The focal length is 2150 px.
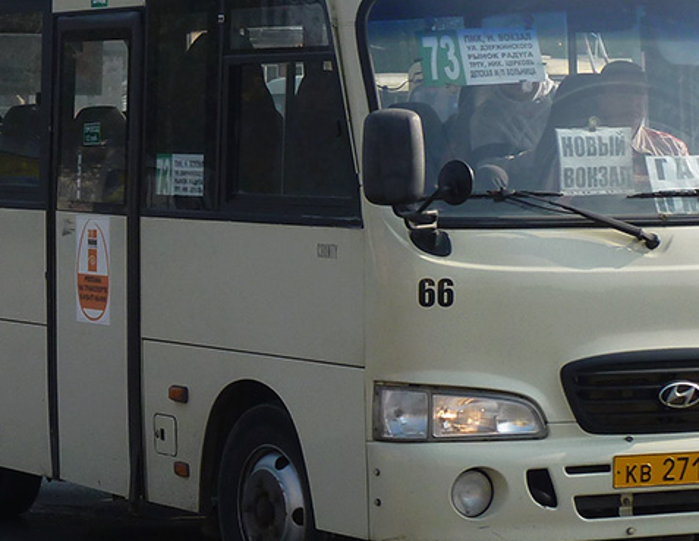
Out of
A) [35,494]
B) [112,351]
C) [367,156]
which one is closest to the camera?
[367,156]

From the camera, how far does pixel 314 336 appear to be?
285 inches

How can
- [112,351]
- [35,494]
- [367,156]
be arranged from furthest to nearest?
[35,494]
[112,351]
[367,156]

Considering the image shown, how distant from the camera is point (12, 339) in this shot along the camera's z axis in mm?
9234

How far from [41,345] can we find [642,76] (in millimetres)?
3020

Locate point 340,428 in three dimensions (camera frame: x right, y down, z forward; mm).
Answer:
(-29, 520, 7093)

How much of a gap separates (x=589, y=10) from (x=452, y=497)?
1735mm

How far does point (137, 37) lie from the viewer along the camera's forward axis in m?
8.41

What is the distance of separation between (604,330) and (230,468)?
1579mm

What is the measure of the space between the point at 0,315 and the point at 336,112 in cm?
266

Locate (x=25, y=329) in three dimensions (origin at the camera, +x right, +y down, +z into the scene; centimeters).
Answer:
(-137, 25, 912)

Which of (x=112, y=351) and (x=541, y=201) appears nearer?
(x=541, y=201)

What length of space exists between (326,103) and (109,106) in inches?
62.4

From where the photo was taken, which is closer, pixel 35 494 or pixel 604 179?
pixel 604 179

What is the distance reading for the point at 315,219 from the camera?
285 inches

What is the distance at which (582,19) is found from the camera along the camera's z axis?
23.8 feet

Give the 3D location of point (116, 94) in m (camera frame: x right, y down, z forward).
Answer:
(-0.93, -0.70, 8.54)

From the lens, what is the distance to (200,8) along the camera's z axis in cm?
802

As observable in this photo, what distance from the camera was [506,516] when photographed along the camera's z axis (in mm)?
6866

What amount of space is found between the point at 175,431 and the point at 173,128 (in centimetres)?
115

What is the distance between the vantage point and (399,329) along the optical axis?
6.86 meters

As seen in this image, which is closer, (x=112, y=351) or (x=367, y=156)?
(x=367, y=156)

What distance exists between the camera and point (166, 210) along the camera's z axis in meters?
8.16
